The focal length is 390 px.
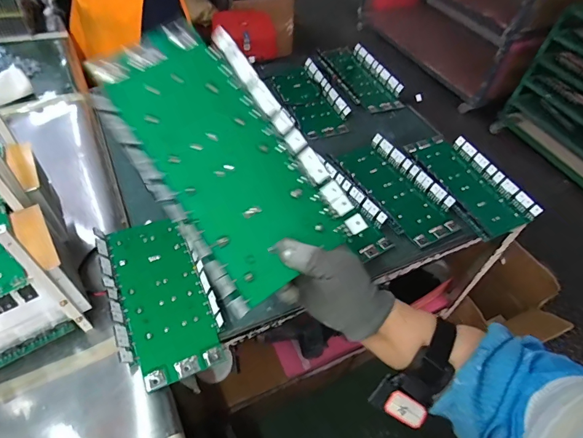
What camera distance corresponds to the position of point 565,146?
202.0 centimetres

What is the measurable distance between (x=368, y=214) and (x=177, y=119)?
0.454m

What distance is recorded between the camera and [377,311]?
384mm

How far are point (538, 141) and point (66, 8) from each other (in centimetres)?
231.2

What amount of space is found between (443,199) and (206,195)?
0.567 m

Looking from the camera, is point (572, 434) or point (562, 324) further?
point (562, 324)

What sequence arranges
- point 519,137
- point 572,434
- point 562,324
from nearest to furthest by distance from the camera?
point 572,434 → point 562,324 → point 519,137

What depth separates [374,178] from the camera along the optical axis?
32.72 inches

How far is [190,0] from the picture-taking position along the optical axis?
1.917 meters

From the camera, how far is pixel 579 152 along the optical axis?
1.975 m

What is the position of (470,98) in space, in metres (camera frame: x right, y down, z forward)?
(1.087, -0.735, 2.353)

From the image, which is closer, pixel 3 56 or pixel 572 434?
pixel 572 434

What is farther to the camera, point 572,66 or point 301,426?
point 572,66

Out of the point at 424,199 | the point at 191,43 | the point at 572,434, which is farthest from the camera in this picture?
the point at 424,199

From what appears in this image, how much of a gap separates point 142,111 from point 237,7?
68.33 inches

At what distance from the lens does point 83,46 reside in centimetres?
126.8

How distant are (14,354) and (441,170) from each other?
836mm

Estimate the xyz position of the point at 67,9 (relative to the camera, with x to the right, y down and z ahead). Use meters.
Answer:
(-0.777, -0.726, 1.341)

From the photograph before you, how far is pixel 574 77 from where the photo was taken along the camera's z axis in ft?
6.074

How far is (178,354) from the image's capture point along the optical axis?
562mm

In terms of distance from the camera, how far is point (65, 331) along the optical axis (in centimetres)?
55.0

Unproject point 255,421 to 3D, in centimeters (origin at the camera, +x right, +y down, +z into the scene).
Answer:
(-10.9, 61.3, 117.0)

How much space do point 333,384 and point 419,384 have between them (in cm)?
95.0
